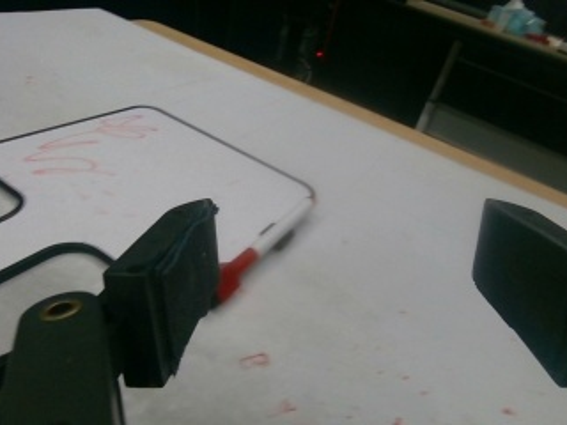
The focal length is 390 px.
Operator: From where this photo was taken, how far away is point x=387, y=22? Tell me briefly.
Robot: Point x=387, y=22 sits about 162.3 centimeters away.
Operator: Could you work out the distance between point x=387, y=22 and point x=71, y=30? Tell me briefly.
Robot: Estimated: 144.4 centimeters.
Operator: What depth does the camera see point x=376, y=62 at? Tell me briefly.
Robot: About 172.4 centimeters.
